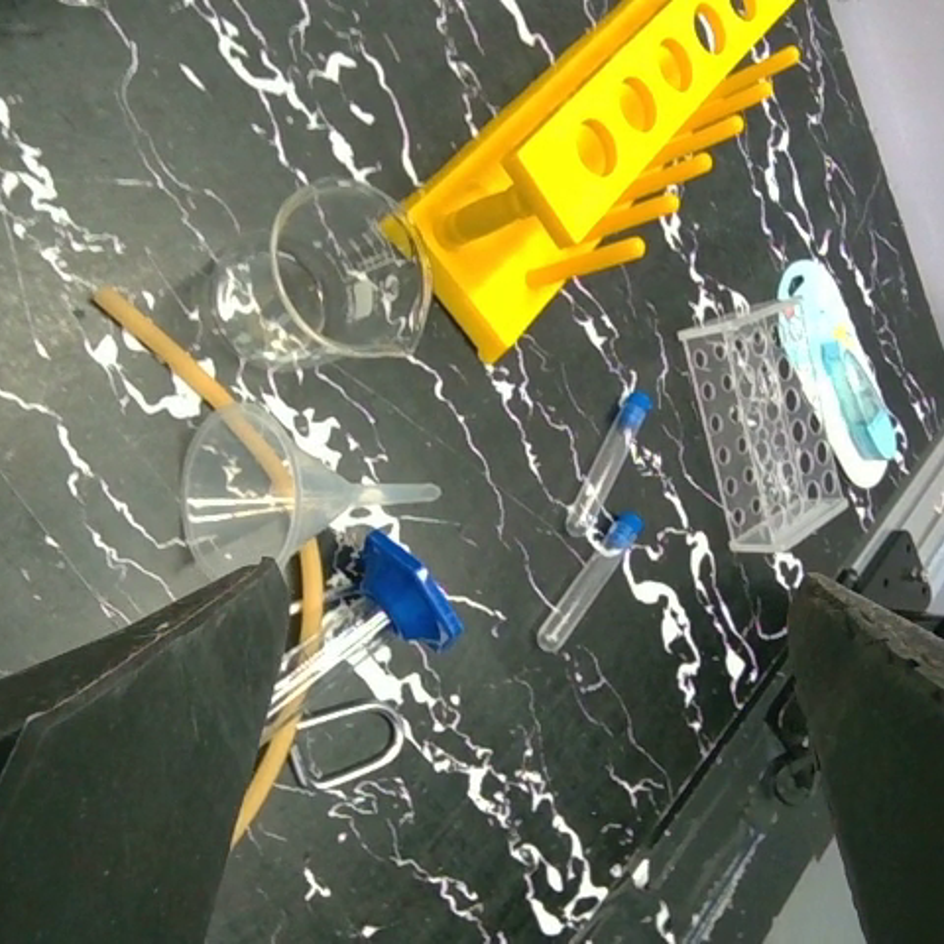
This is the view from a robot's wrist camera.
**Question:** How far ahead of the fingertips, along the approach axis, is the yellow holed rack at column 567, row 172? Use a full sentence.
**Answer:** Looking down the gripper's axis, the fingertips are behind the yellow holed rack by 197 mm.

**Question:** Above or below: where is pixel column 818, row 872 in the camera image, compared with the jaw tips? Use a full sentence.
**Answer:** In the camera image, pixel column 818, row 872 is below the jaw tips.

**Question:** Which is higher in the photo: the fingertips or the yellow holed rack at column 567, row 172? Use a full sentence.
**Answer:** In the photo, the yellow holed rack at column 567, row 172 appears higher than the fingertips.

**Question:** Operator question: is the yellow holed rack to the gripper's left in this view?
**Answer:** no

